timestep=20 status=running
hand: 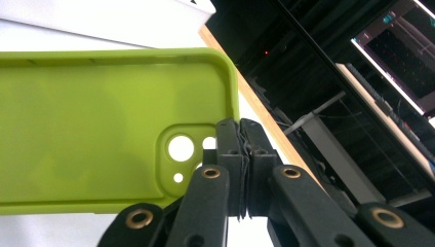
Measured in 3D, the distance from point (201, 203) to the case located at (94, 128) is 7.1cm.
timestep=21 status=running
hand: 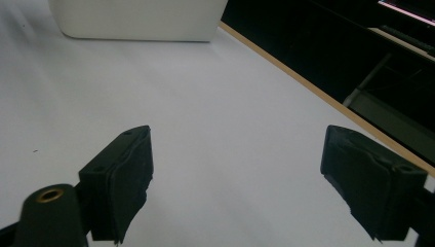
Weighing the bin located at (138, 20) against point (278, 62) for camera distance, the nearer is the bin located at (138, 20).
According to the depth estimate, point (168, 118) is 25.2cm from the camera.
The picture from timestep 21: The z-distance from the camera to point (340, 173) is 8.4cm.
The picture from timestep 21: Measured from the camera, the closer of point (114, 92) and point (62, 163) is point (62, 163).
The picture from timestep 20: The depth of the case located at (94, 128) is 10.0cm.
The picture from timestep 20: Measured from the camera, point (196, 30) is 35.7cm away.
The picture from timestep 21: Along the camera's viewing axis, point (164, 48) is 37.5cm out.
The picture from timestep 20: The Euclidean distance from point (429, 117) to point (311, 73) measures 86.8cm.
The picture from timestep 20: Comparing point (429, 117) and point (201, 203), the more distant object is point (429, 117).
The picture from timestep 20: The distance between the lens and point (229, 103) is 10.1cm.
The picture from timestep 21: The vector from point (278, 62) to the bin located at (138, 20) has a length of 35.8cm.
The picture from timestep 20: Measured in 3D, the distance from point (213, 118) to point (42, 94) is 7.9cm.
